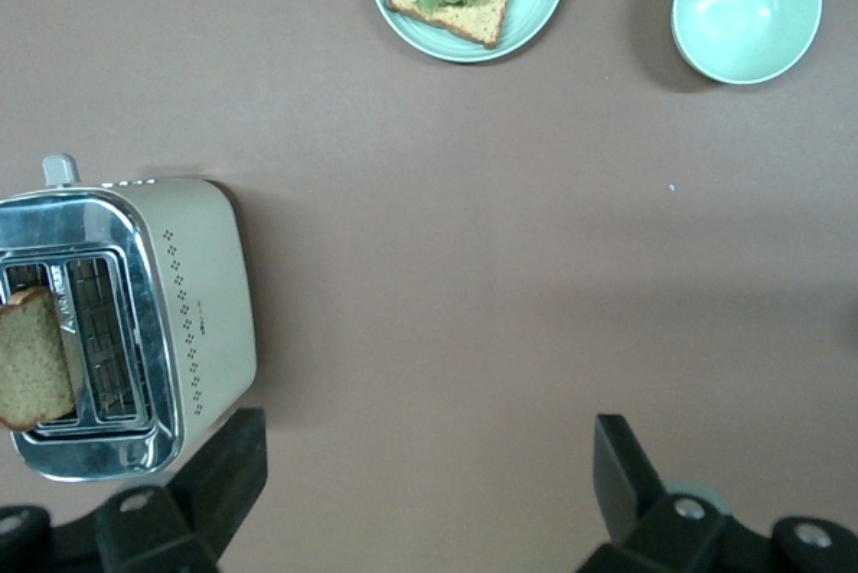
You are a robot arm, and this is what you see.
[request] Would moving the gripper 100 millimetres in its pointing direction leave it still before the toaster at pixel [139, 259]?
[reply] yes
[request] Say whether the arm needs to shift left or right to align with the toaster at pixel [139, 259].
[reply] That's left.
